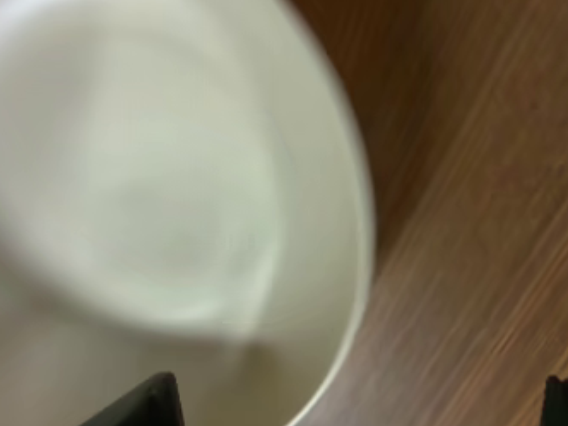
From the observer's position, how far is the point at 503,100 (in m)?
0.177

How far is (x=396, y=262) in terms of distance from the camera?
8.11 inches

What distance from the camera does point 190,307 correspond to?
0.779 feet

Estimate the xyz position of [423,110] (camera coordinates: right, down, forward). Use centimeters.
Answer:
(4.8, -3.5, 18.6)

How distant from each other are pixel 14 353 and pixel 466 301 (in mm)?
183

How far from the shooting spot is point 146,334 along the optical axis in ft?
0.814

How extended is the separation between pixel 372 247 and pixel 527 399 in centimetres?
8.7

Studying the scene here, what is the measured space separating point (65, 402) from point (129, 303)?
4.6 cm

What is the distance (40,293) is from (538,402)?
212 millimetres

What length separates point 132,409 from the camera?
0.081 metres

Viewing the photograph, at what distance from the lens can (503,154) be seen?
0.183 metres

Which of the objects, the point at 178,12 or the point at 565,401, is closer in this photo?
the point at 565,401

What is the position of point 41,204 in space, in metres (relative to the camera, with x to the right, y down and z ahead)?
(-0.096, -0.004, 0.242)

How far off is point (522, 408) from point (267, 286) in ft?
0.367

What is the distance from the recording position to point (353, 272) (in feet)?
0.693

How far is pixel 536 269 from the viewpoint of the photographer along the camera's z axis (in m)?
0.191

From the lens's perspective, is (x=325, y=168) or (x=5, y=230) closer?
(x=325, y=168)

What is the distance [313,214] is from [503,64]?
0.087 metres

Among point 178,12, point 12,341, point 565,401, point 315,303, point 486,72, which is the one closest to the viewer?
point 565,401

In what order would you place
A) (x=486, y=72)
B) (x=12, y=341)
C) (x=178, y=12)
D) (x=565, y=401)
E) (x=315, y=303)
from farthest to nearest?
(x=12, y=341)
(x=315, y=303)
(x=178, y=12)
(x=486, y=72)
(x=565, y=401)

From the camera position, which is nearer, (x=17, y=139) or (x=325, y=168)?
(x=325, y=168)

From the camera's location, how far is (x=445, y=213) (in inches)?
7.66

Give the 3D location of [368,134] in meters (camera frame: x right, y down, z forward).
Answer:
(0.030, -0.028, 0.194)
